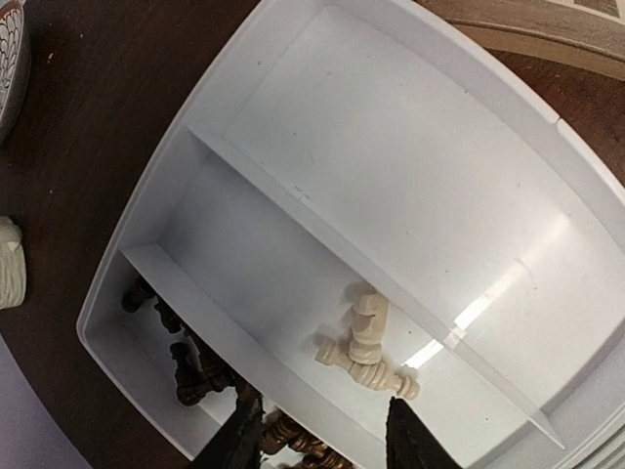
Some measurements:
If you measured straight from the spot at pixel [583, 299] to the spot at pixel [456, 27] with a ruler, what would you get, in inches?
6.1 inches
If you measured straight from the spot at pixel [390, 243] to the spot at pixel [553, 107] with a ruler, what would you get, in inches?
4.6 inches
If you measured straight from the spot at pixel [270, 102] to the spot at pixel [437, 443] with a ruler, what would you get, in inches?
6.6 inches
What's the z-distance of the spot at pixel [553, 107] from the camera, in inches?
5.2 inches
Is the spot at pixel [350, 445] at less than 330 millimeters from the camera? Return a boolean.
true
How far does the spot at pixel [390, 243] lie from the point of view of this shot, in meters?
0.160 meters
